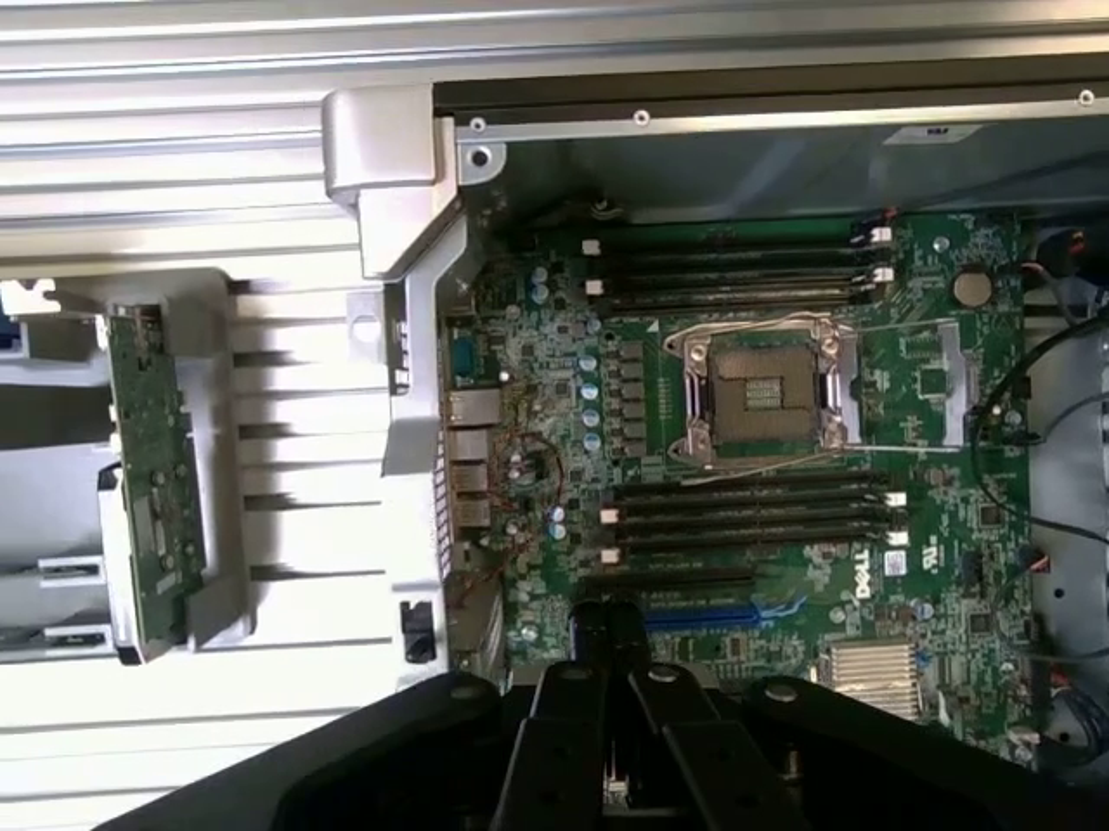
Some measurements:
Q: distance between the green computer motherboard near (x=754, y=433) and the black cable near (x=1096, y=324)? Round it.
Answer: 18 cm
